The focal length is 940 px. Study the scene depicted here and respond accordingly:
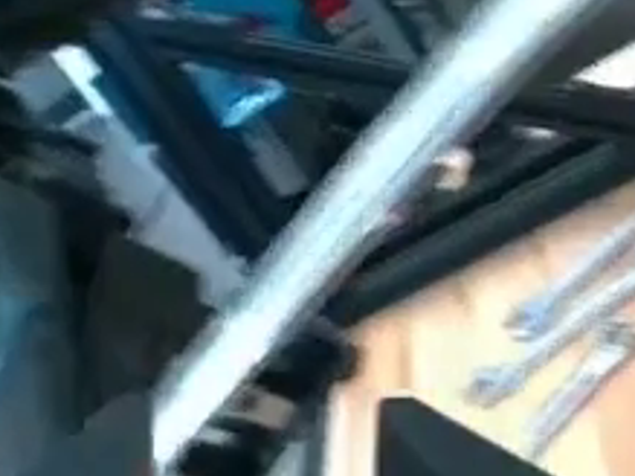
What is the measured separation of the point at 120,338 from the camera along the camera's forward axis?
0.668 feet

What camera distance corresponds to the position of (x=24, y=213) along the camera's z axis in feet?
0.618

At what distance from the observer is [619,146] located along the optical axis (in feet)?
1.835

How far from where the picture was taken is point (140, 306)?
0.213m

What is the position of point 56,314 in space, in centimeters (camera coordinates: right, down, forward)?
(-5.2, 1.5, 18.2)

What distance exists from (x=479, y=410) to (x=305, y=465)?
0.344 feet

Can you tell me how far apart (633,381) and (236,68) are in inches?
10.62

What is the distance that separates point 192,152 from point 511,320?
0.208 metres

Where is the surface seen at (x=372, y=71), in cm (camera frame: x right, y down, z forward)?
(2.9, -9.5, 55.0)

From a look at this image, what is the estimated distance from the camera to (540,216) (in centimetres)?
57.5

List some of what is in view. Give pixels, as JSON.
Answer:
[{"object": "long silver wrench", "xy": [497, 59]}]

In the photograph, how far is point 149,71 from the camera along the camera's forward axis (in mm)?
547

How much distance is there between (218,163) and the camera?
572mm

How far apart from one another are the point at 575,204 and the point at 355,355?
0.154 meters

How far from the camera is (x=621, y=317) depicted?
1.531ft
